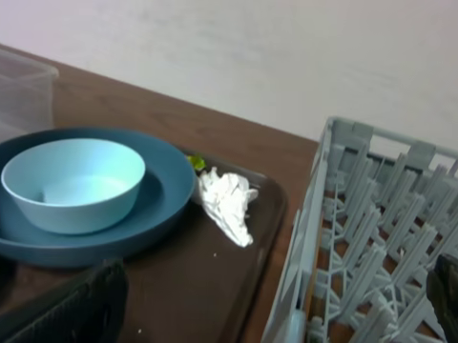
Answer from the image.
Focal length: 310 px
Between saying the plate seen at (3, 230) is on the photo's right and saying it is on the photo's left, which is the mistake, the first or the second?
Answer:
The first
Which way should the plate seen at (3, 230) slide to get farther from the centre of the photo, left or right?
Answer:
Left
